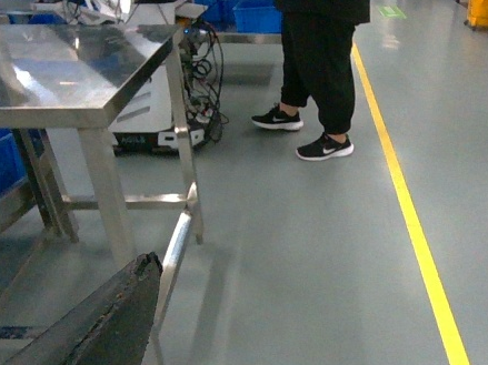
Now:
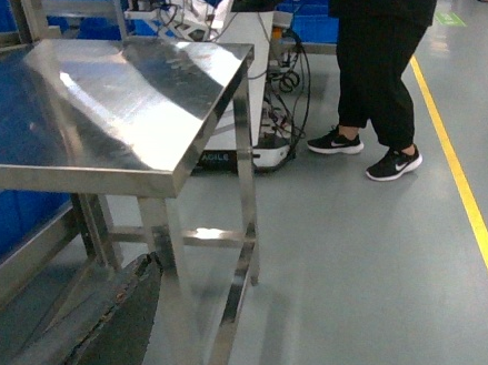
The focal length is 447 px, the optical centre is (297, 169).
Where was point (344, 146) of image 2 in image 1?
[284, 122]
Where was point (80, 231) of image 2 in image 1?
[37, 203]
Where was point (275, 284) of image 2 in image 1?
[218, 242]
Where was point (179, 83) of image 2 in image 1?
[114, 53]
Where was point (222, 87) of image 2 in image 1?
[148, 56]
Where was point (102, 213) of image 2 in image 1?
[57, 186]
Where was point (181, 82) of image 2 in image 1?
[116, 52]
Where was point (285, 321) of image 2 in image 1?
[226, 270]
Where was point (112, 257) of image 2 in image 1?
[69, 228]
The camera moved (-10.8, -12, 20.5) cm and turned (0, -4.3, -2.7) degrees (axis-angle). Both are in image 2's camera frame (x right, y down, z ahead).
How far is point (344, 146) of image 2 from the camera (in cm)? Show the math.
Same point in image 1: (284, 122)
Lens distortion: small
Corrected for the turn = (284, 122) rotated by (0, 4.3, 2.7) degrees = (320, 122)
Parallax in x = 320 − 344 = -24 px
Pixels from centre = 320 − 297 = 23 px
Depth = (focal length × move right − pixels from centre × move ahead) / parallax = (447 × (-10.8) − 23 × 20.5) / (-24) = (-4827.6 − 471.5) / (-24) = -5299.1 / (-24) = 220.8 cm
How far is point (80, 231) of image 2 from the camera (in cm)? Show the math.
Same point in image 1: (37, 203)
Lens distortion: small
Corrected for the turn = (37, 203) rotated by (0, 4.3, 2.7) degrees = (79, 191)
Parallax in y = 191 − 231 = -40 px
Pixels from centre = 191 − 169 = 22 px
Depth = (focal length × move down − pixels from centre × move ahead) / parallax = (447 × (-12) − 22 × 20.5) / (-40) = (-5364 − 451) / (-40) = -5815 / (-40) = 145.4 cm
